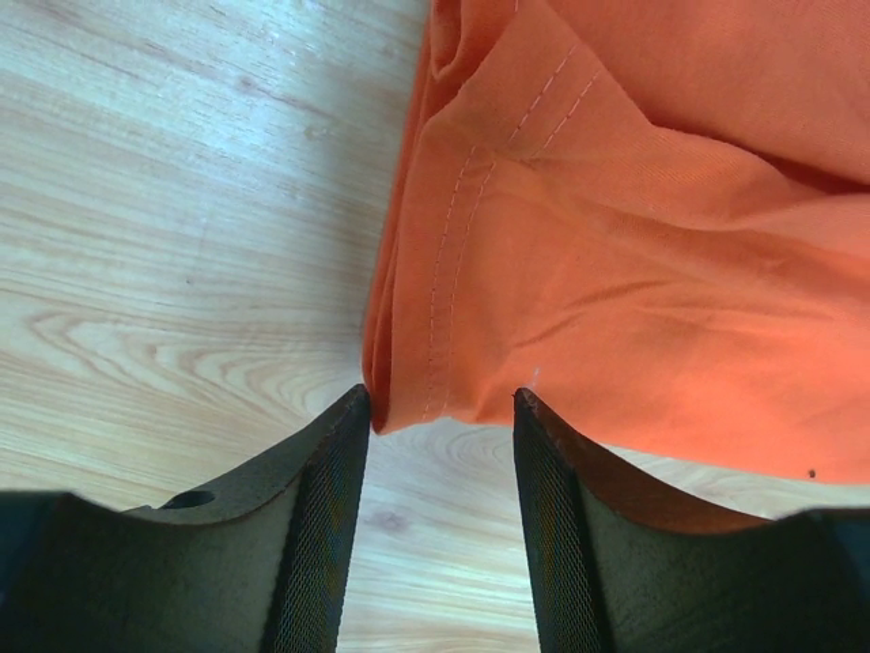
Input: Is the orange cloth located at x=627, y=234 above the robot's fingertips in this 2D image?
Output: Yes
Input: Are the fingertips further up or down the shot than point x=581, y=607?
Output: Up
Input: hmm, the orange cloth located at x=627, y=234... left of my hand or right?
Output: Right
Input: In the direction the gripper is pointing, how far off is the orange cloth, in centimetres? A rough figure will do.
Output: 2 cm
